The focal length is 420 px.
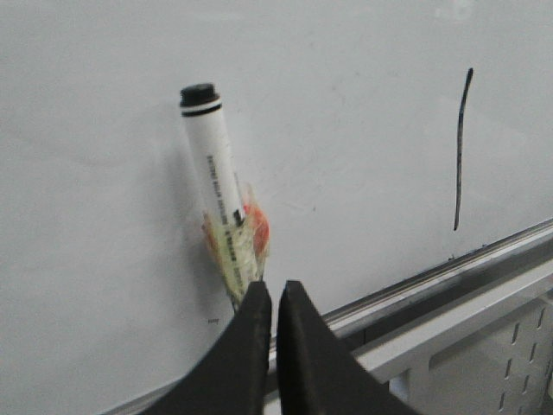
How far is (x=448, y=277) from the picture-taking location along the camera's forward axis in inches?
11.98

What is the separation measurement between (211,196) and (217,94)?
0.040 m

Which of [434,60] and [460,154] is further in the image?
[460,154]

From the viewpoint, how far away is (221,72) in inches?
7.05

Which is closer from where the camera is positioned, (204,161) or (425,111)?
(204,161)

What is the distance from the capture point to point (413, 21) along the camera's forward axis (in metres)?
0.221

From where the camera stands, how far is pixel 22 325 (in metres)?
0.172

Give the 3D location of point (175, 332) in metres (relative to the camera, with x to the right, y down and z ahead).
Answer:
(-0.049, 0.068, 0.206)

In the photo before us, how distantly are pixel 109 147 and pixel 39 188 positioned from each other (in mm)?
29

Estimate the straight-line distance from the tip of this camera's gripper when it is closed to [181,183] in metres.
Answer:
0.087

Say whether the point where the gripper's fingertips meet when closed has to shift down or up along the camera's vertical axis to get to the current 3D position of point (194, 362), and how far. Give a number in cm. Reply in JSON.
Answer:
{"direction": "down", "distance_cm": 5.4}

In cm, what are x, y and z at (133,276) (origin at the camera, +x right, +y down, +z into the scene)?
(-6.3, 3.7, 18.7)

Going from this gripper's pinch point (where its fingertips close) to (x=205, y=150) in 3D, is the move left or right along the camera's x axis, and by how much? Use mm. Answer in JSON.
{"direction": "left", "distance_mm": 27}

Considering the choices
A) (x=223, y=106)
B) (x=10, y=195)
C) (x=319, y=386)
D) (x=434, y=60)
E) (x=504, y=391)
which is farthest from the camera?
(x=504, y=391)

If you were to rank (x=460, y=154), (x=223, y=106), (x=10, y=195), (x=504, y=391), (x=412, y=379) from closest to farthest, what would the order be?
1. (x=10, y=195)
2. (x=223, y=106)
3. (x=460, y=154)
4. (x=412, y=379)
5. (x=504, y=391)

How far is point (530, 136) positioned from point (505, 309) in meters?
0.145

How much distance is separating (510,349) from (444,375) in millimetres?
93

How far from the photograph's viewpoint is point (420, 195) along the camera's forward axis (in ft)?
0.876

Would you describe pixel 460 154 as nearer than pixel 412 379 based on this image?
Yes

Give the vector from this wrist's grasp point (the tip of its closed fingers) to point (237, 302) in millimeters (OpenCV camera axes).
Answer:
(-17, 17, 73)

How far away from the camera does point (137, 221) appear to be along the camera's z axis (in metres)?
0.180

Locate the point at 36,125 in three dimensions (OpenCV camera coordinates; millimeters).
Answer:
(-85, -23, 152)

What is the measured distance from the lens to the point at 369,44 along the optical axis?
0.212m

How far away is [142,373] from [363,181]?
0.150 metres

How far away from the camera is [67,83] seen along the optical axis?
0.153 m

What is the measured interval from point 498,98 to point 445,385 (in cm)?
24.1

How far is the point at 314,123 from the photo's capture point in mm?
210
